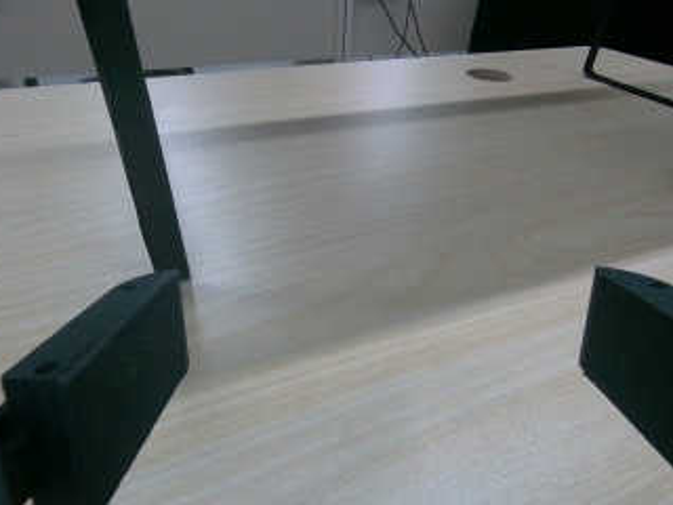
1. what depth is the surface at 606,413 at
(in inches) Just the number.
7.2
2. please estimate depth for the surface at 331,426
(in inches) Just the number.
7.0
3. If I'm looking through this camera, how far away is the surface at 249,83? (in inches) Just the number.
20.9
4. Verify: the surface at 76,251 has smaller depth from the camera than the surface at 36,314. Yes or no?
No
